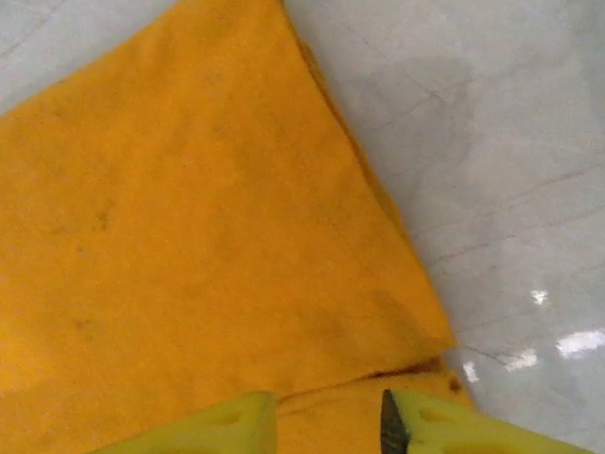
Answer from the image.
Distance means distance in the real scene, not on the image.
The distance separating the spot at (308, 396) and the spot at (25, 195) is roughly 111 millimetres.
Seen from the camera, the spot at (203, 199) lies at a depth of 145 millimetres.
The range from the camera to the spot at (308, 396) is 154 millimetres.
In camera coordinates, the spot at (497, 223) has a depth of 132 millimetres.
The 3D distance between the spot at (11, 266) and the spot at (341, 307) comes to 112 millimetres.
